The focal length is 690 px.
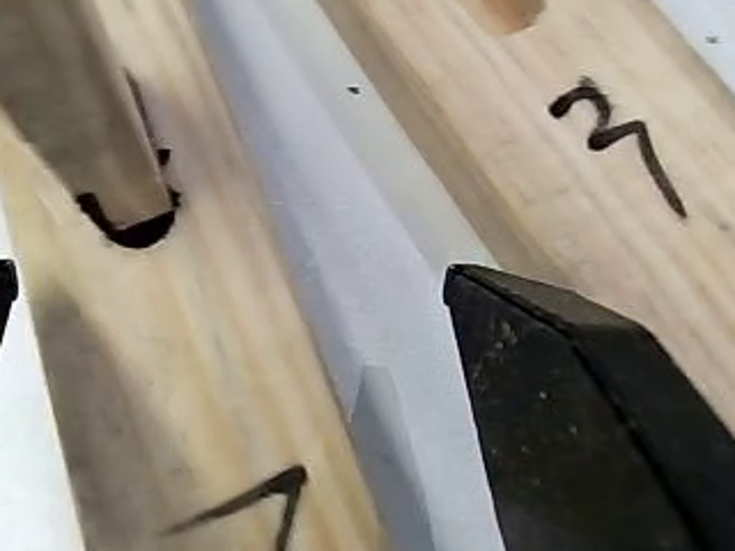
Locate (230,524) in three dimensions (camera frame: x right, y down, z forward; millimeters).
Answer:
(-18, 32, 91)

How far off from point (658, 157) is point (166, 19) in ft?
0.270

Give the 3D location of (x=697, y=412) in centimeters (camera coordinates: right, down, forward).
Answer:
(2.8, 1.2, 6.8)

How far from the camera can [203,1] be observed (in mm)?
136

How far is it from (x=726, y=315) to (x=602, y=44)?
0.151 feet

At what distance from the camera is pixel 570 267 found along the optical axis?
4.33 inches

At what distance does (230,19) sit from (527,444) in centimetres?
9.9

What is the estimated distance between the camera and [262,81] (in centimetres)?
13.3

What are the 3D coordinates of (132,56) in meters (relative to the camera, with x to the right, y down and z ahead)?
(-0.039, -0.037, 0.110)

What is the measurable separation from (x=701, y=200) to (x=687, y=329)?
0.79 inches

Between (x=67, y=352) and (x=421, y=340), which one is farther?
(x=421, y=340)

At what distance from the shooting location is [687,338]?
0.357ft

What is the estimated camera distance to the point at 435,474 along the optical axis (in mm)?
119

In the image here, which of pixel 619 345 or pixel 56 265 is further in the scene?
pixel 56 265

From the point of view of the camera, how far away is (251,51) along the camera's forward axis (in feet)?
0.441

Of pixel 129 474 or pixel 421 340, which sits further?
pixel 421 340

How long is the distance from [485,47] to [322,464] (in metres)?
0.072

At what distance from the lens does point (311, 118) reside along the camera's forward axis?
0.132 m

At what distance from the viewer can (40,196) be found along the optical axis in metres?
0.100

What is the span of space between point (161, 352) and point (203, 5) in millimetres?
78

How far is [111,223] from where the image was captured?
97 millimetres
